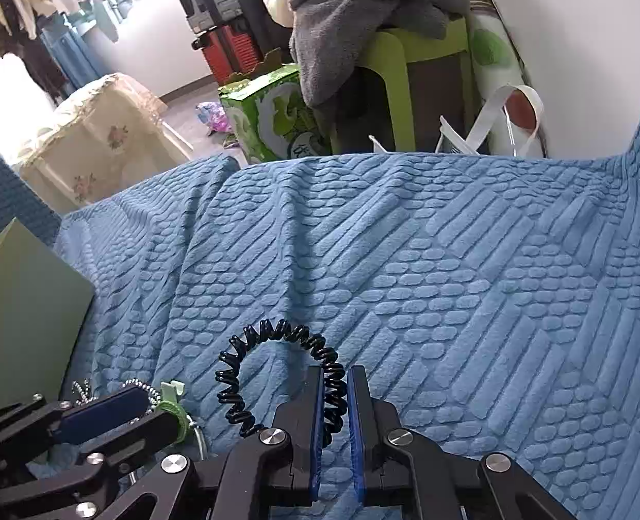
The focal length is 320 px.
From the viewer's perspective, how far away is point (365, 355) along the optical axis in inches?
6.01

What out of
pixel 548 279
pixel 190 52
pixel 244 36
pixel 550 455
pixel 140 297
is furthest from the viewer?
pixel 190 52

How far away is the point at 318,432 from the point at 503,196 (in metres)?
0.20

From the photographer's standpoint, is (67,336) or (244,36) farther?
(244,36)

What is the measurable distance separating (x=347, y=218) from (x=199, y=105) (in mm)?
1284

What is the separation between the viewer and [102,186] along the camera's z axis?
523mm

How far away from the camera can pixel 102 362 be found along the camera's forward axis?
184 mm

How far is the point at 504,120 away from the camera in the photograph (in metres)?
0.43

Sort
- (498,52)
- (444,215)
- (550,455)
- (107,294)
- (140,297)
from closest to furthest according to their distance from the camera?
(550,455), (444,215), (140,297), (107,294), (498,52)

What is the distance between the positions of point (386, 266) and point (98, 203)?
40.5cm

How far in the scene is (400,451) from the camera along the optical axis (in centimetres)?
6.7

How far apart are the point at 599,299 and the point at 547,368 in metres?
0.06

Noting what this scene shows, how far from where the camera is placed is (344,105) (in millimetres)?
620

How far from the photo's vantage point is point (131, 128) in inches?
23.62

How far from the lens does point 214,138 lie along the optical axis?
125.5 centimetres

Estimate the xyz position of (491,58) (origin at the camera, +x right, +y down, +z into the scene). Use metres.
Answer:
(0.308, -0.386, 0.437)

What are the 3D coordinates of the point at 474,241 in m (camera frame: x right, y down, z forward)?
(0.094, -0.013, 0.177)

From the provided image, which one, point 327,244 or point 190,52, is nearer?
point 327,244

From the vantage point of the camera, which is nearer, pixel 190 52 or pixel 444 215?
pixel 444 215

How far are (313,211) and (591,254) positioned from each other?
0.639 feet

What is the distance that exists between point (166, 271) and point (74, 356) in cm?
12.5

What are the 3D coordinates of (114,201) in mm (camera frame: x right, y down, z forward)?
(-265, -83, 344)

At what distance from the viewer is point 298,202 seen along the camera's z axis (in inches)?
8.83
